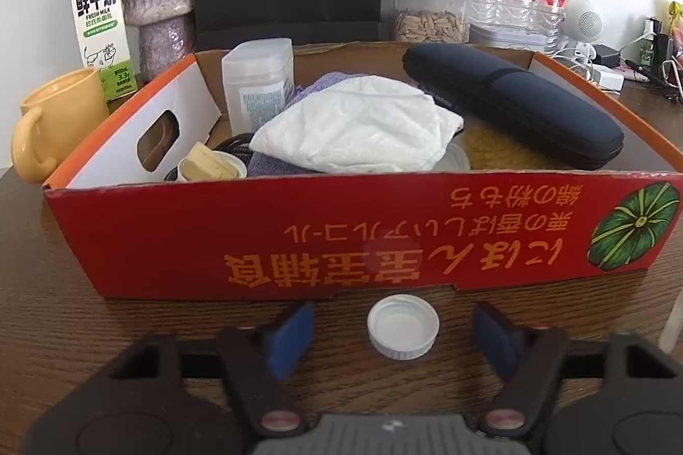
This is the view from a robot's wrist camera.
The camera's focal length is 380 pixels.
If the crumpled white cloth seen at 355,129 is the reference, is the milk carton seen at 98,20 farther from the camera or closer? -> farther
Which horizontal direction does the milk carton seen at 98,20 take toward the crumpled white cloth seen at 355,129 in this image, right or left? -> right
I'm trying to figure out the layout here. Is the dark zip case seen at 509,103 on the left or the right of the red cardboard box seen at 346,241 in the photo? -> right
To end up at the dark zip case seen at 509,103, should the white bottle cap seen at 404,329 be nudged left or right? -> right
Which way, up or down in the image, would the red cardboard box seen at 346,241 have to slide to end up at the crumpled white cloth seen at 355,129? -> up
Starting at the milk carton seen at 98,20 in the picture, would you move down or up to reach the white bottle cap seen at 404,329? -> down
